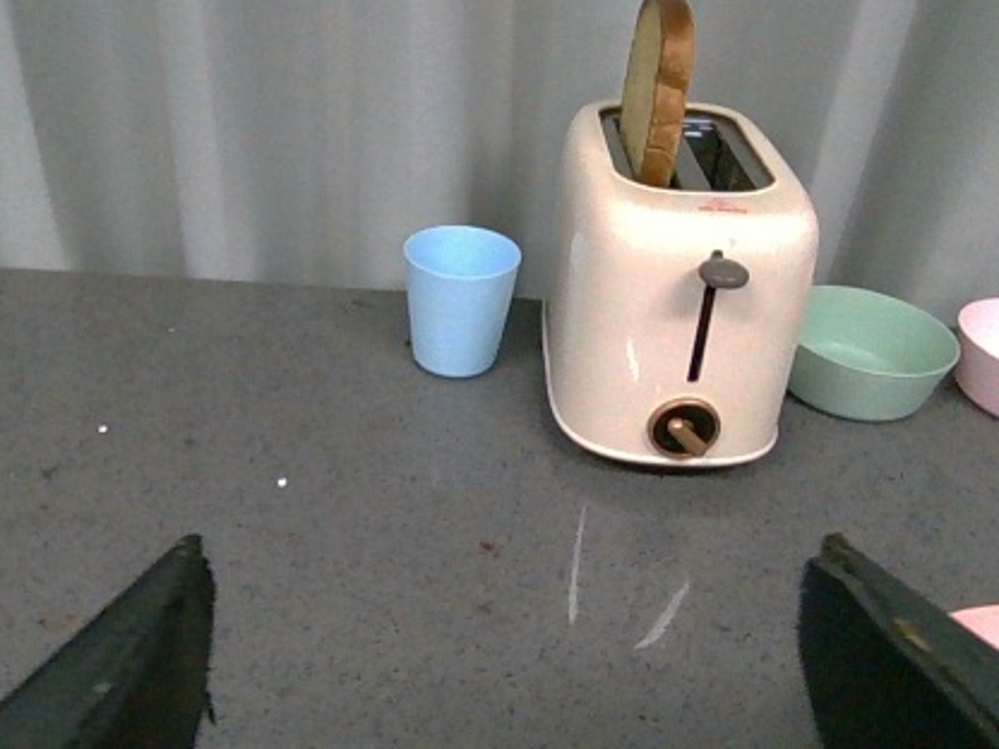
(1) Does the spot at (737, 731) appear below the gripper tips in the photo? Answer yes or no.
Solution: Yes.
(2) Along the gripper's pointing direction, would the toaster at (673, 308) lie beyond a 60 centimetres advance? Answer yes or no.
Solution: No.
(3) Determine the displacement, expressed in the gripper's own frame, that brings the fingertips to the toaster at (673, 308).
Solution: Go 13.0 centimetres to the right, 15.8 centimetres down and 38.1 centimetres forward.
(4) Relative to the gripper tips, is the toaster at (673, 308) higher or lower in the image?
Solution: The toaster at (673, 308) is higher in the image.
